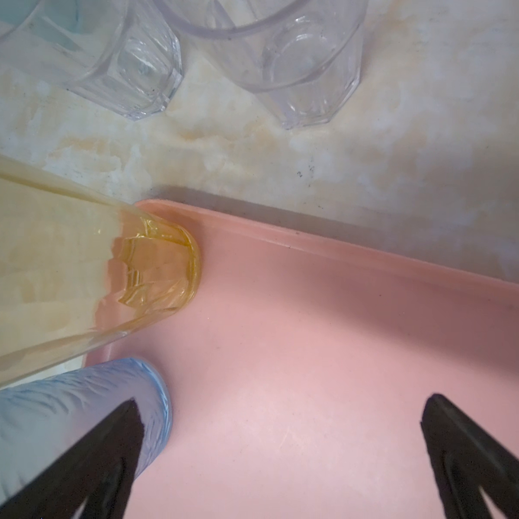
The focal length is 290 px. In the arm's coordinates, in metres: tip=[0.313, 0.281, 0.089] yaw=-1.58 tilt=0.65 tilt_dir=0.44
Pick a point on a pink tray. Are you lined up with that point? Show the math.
Pink tray: at (318, 337)
Going straight down, the gripper lands at: (320, 357)
Offset right in the picture ≈ -0.001 m
Offset up in the picture ≈ 0.011 m
Picture right, in the arm's axes = (cos(yaw), sin(yaw)) = (cos(-1.58), sin(-1.58)) = (-0.009, -1.000)
Picture up, in the arm's axes = (-sin(yaw), cos(yaw)) = (1.000, -0.009)
Move = offset right · picture right + offset up · picture up = -0.001 · (-0.009, -1.000) + 0.011 · (1.000, -0.009) = (0.011, 0.001) m
Goal = tip + move = (0.313, 0.281) + (0.011, 0.001) = (0.324, 0.282) m
Length of the move = √(0.011² + 0.001²) = 0.011 m
Lined up (within 0.02 m)? 0.011 < 0.02, so yes
